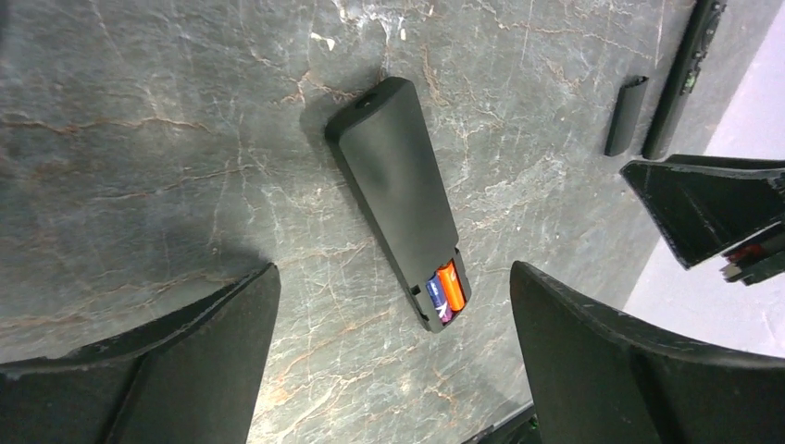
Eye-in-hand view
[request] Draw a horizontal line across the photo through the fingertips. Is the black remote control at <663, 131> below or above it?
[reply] Above
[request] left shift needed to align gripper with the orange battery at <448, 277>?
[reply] No
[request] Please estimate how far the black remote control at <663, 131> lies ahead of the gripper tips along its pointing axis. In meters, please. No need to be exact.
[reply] 0.21 m
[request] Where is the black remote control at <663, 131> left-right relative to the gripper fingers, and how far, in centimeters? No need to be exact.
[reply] Right: 25 cm
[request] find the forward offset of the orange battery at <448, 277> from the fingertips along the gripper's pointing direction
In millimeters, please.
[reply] 34 mm
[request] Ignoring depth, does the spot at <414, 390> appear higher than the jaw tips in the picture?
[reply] No
